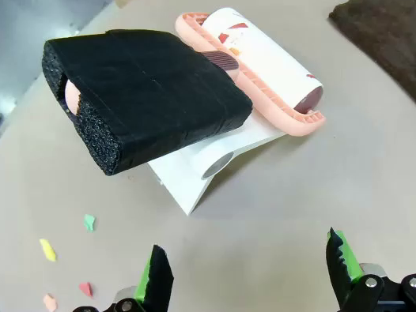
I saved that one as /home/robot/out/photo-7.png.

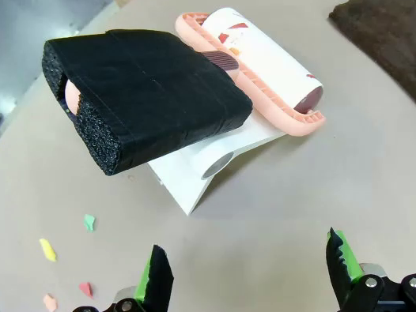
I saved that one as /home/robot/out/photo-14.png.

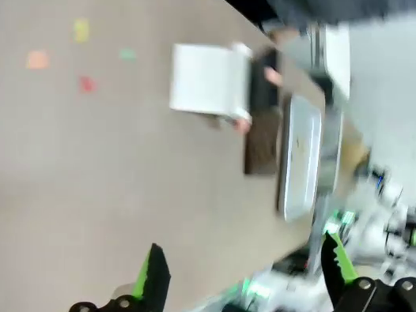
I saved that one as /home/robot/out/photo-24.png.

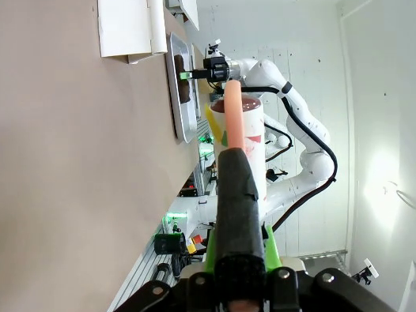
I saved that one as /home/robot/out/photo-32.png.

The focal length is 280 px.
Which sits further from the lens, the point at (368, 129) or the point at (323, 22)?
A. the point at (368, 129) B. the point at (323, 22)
B. the point at (323, 22)
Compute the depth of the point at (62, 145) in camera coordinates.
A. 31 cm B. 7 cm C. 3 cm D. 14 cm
A. 31 cm
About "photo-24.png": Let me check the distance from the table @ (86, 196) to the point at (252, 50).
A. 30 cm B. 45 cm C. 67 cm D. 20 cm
B. 45 cm
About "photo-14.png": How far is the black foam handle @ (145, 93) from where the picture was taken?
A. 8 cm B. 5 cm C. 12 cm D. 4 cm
C. 12 cm
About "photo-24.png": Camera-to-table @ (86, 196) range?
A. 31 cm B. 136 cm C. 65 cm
A. 31 cm
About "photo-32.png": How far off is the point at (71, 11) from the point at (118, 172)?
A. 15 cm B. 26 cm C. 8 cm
B. 26 cm
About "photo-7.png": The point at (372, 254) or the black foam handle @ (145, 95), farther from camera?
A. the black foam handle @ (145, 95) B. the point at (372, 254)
B. the point at (372, 254)
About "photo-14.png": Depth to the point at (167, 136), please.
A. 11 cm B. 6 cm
A. 11 cm
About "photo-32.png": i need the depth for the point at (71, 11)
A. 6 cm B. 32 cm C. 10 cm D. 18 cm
B. 32 cm
